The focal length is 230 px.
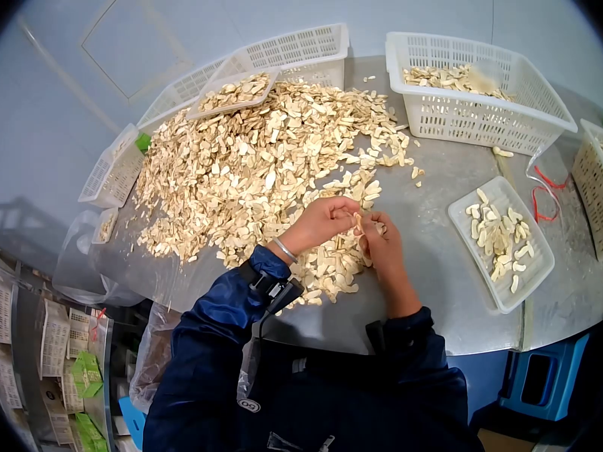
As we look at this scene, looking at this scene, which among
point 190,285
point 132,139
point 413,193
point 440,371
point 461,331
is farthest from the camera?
point 132,139

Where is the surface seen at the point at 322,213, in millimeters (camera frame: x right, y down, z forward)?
(33, -20, 367)

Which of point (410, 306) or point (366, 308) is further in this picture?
point (366, 308)

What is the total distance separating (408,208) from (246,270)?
368 mm

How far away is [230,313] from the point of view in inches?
13.00

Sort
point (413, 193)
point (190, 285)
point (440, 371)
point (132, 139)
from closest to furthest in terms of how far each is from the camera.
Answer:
point (440, 371) < point (413, 193) < point (190, 285) < point (132, 139)

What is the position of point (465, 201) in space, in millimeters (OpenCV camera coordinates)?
(374, -55, 426)

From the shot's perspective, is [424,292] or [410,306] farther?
[424,292]

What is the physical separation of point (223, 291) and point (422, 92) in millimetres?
542

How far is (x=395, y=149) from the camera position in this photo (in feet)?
1.79

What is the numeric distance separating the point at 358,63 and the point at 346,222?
2.875ft

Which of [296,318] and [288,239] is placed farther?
[296,318]

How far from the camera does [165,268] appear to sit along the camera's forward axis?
2.155 feet

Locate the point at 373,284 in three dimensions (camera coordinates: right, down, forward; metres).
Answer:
(0.149, 0.121, 0.451)

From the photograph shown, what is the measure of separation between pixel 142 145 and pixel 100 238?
2.061ft

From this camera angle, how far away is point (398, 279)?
33.9 cm

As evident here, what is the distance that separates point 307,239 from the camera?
0.35 metres

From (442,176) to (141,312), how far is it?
7.323ft

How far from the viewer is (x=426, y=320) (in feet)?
1.04

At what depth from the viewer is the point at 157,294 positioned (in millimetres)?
622

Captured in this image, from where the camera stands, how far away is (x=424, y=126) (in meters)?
0.49

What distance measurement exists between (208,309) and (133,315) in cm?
210.1

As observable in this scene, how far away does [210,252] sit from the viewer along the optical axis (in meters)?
0.61
